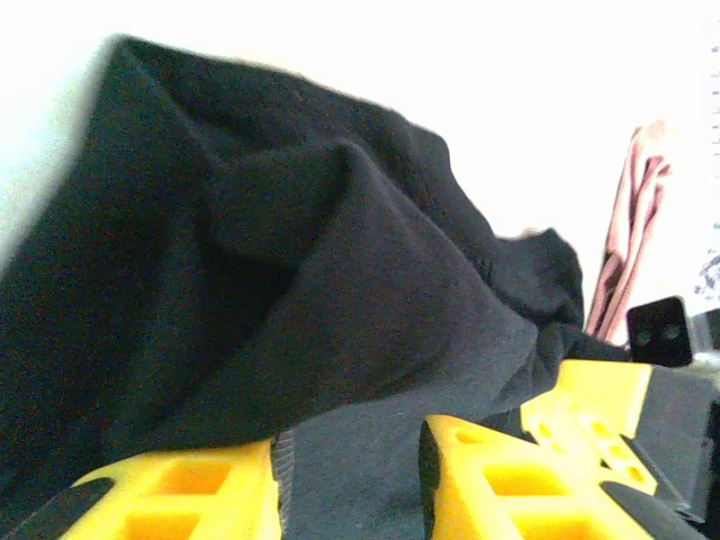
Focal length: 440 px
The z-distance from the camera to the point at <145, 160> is 10 cm.
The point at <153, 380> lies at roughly 9 cm from the camera.
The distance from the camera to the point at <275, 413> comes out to 9 cm.
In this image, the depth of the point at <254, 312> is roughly 11 cm.
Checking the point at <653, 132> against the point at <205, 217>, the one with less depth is the point at <205, 217>.
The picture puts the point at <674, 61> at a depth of 35 cm.
